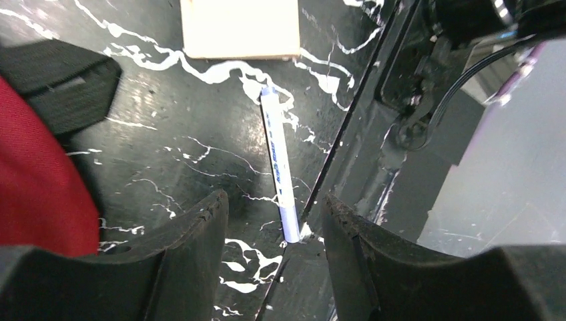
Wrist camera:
The pen near (271, 110) lies ahead of the gripper tips, along the gripper axis, by 8.7 cm.
Along where the gripper points, the separation between its tips and the black strap near (63, 77) is 7.1 cm.
From the viewpoint of this photo, the red bag fabric near (48, 208) is 15.0 cm away.
The red bag fabric near (48, 208) lies to the gripper's left.
